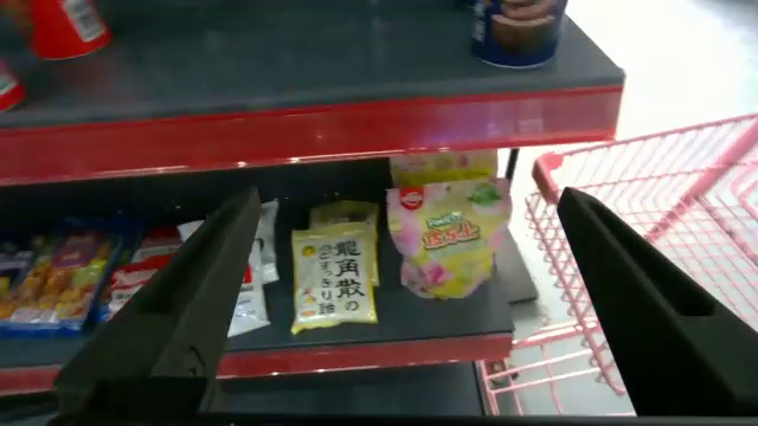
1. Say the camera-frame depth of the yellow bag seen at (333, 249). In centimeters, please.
About 67.0 cm
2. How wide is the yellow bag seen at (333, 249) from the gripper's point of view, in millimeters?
About 133 mm
